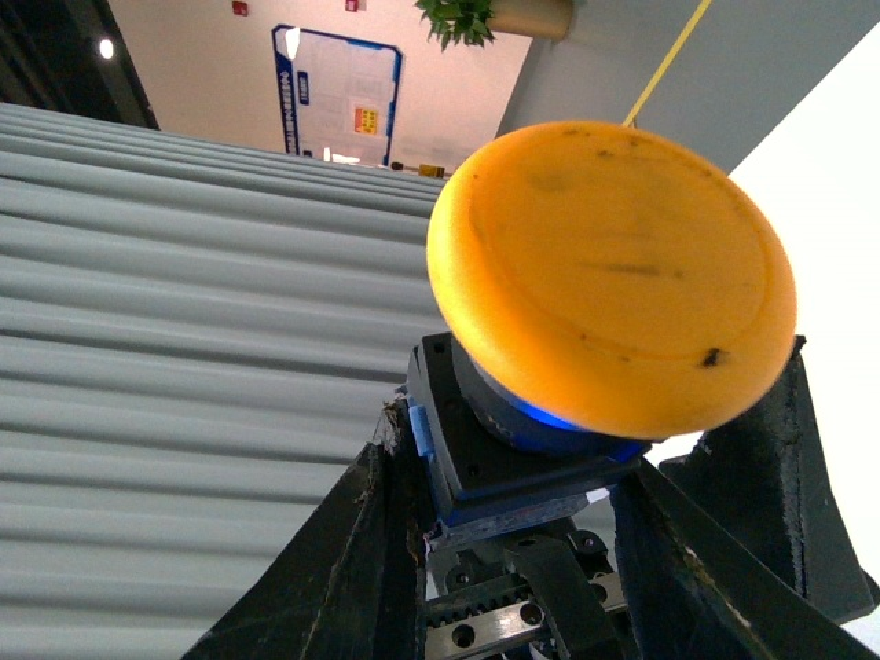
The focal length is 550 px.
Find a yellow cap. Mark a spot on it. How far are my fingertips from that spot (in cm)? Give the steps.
Where the fingertips would meet: pixel (484, 460), depth ≈ 10.0 cm
Yellow cap: pixel (615, 282), depth ≈ 6.2 cm
Forward = object depth − fingertip depth = 6.2 − 10.0 = -3.8 cm
Right of the fingertips ≈ 1.2 cm
Down from the fingertips ≈ -2.9 cm
Total distance = √(forward² + right² + down²) = √((-3.8)² + 1.2² + (-2.9)²) = 4.9 cm
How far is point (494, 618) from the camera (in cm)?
13.6
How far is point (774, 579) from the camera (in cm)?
6.6
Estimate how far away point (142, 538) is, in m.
0.991
